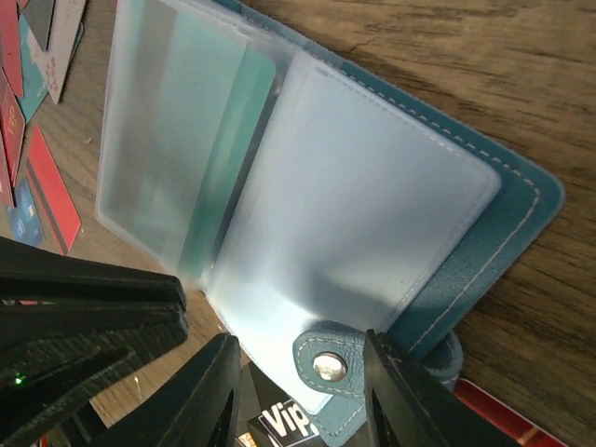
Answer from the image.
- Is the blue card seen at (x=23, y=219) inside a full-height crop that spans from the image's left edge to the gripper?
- Yes.
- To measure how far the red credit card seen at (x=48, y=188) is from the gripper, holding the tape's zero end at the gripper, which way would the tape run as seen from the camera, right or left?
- Left.
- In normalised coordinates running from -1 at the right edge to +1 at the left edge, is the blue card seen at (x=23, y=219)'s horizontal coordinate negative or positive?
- Positive.
